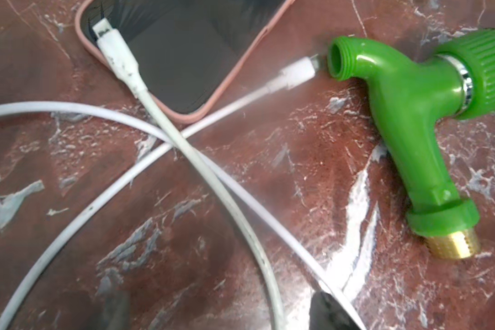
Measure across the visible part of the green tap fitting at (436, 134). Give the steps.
True size ~ 8.7 cm
Edge pixels: (432, 57), (443, 257)
Size in the image = sqrt((443 - 432)**2 + (257 - 57)**2) = 200 px
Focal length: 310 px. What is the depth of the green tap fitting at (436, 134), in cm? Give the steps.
Depth = focal length * true size / size in the image = 310 * 8.7 / 200 = 13.5 cm
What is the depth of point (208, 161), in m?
0.146
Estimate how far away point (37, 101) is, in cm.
14.0
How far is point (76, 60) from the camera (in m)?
0.147
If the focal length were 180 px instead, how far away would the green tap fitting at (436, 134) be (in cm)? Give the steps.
Depth = focal length * true size / size in the image = 180 * 8.7 / 200 = 7.8 cm
